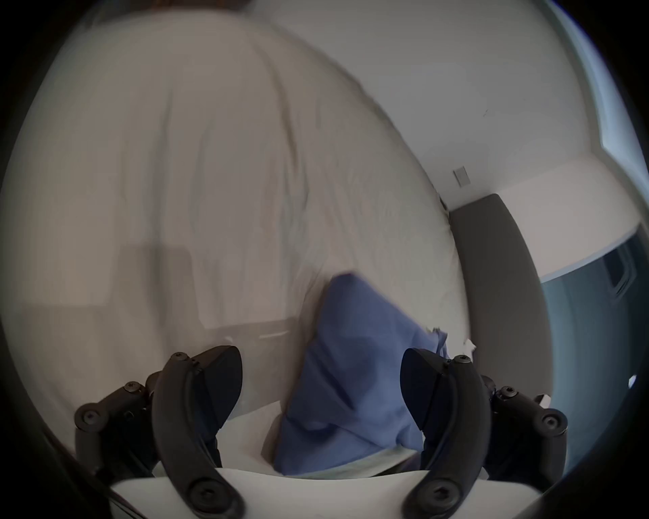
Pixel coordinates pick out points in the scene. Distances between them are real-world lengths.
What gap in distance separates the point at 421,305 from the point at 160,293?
0.35m

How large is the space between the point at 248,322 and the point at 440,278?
52.9cm

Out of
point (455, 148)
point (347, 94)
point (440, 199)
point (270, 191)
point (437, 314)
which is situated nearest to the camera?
point (270, 191)

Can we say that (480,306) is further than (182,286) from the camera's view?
Yes

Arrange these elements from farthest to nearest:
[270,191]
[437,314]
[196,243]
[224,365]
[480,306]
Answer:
[480,306], [437,314], [270,191], [196,243], [224,365]

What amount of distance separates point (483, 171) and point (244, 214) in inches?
66.72

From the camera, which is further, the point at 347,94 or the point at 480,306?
the point at 480,306

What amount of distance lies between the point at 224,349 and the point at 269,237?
8.1 cm

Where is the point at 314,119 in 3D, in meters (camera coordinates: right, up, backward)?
(-0.015, 0.213, -0.240)

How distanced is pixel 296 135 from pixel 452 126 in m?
1.36

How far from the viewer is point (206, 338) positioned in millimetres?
85

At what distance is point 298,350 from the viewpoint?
0.12 m

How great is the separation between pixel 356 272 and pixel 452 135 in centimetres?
142.1

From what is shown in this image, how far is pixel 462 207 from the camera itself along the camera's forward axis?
1.30 meters

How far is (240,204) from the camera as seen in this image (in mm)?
124

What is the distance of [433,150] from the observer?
3.557 ft

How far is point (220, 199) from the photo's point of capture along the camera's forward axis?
0.11 metres

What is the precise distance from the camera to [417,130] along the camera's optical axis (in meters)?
1.01

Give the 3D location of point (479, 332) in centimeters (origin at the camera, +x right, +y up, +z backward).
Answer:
(85.1, -39.9, -78.3)

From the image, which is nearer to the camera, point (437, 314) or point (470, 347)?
point (437, 314)

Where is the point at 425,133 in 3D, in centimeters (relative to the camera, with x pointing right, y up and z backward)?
(68.4, 86.8, -101.0)

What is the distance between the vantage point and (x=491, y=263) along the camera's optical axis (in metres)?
0.92

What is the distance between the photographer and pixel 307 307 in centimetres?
14.0
